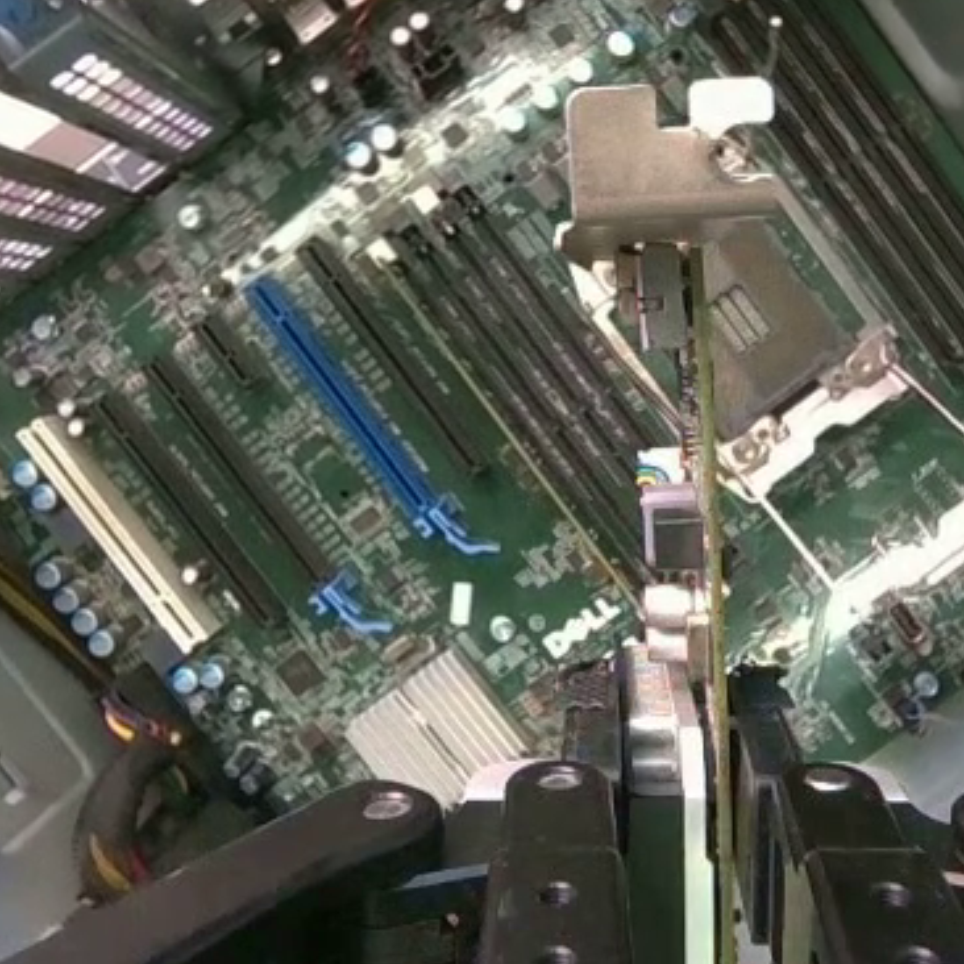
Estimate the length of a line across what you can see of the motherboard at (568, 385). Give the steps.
Real size: about 30.6 cm
Edges: (173, 689), (930, 108)
Size in pixels = sqrt((930 - 173)^2 + (689 - 108)^2) = 954 px
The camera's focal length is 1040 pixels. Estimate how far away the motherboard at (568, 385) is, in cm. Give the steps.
Depth = focal length * real size / size in pixels = 1040 * 30.6 / 954 = 33.4 cm
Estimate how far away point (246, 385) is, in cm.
32.5
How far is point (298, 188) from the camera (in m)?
0.328
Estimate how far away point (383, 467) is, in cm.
32.6
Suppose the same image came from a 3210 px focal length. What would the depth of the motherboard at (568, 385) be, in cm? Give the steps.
Depth = focal length * real size / size in pixels = 3210 * 30.6 / 954 = 103.0 cm
